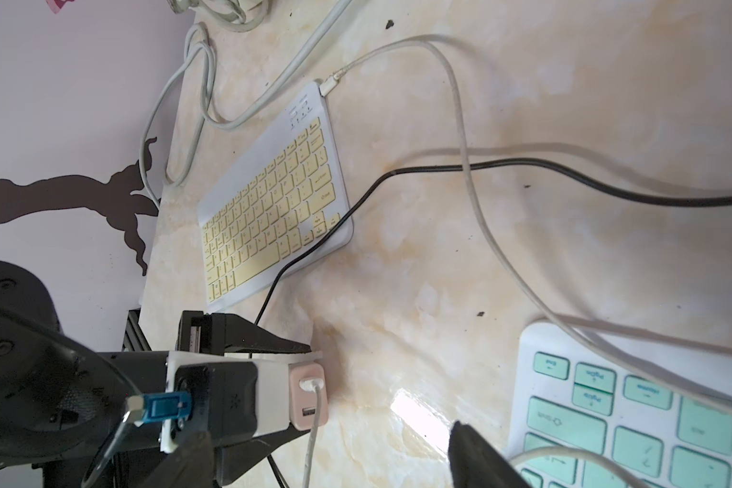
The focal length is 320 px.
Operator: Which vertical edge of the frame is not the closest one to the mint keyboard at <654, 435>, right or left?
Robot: left
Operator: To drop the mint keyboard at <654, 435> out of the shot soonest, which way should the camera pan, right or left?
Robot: left
